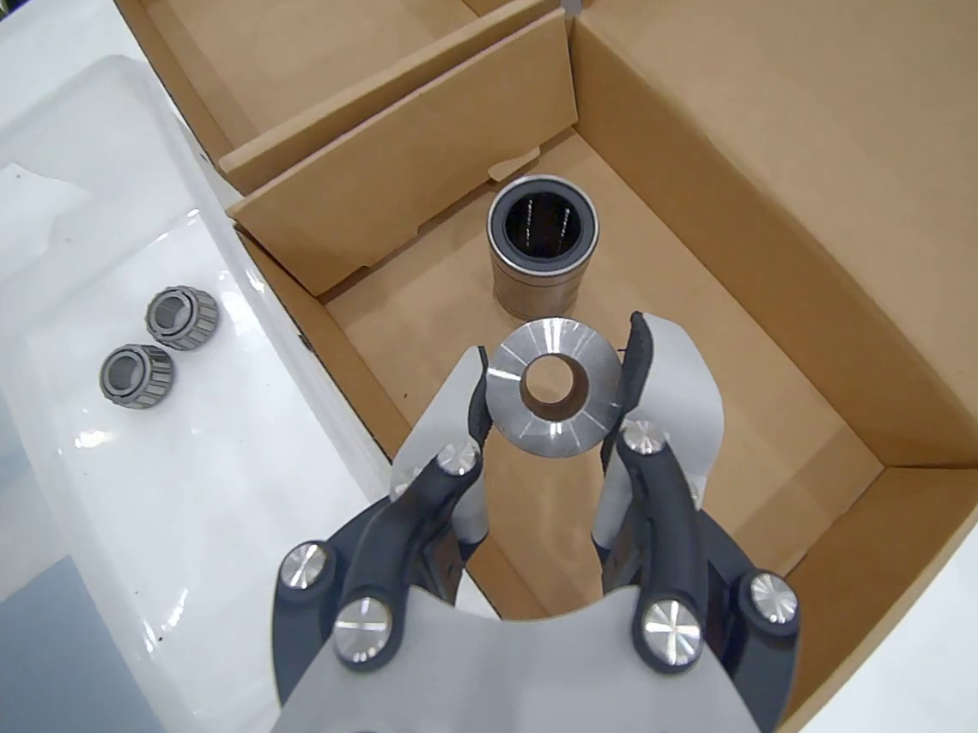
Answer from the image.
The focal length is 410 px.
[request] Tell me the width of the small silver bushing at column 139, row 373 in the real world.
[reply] Approx. 40 mm.
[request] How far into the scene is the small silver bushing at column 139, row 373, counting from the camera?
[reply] Approx. 225 mm.
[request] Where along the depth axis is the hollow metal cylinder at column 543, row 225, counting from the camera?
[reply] Approx. 206 mm.
